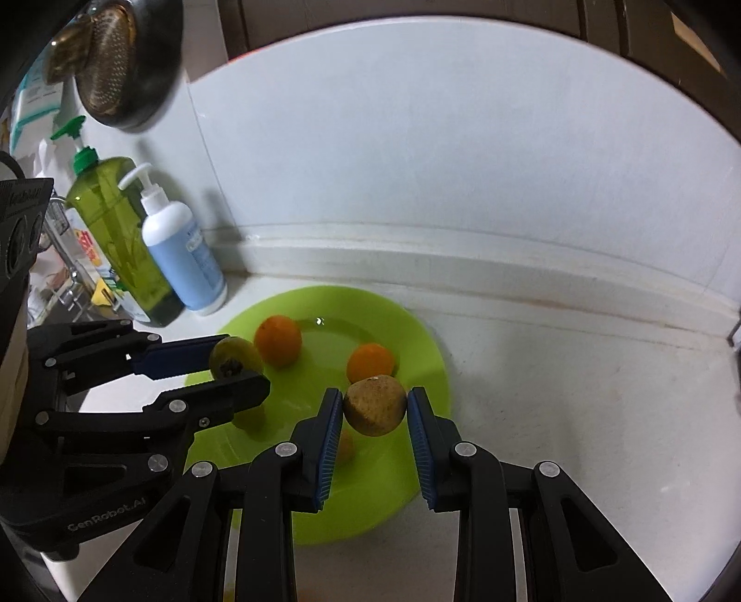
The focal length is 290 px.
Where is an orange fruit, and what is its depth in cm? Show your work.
Position in the image: (279, 335)
Edge pixels: (267, 318), (290, 364)
Size in the image = sqrt((290 - 267)^2 + (364 - 318)^2) = 51 px
Actual size: about 4.1 cm
Distance from the camera = focal length * actual size / size in the image = 290 * 4.1 / 51 = 23.3 cm
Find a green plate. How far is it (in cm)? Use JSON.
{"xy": [338, 318], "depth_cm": 25.0}
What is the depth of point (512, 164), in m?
0.179
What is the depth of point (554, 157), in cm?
16.1
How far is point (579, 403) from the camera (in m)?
0.180
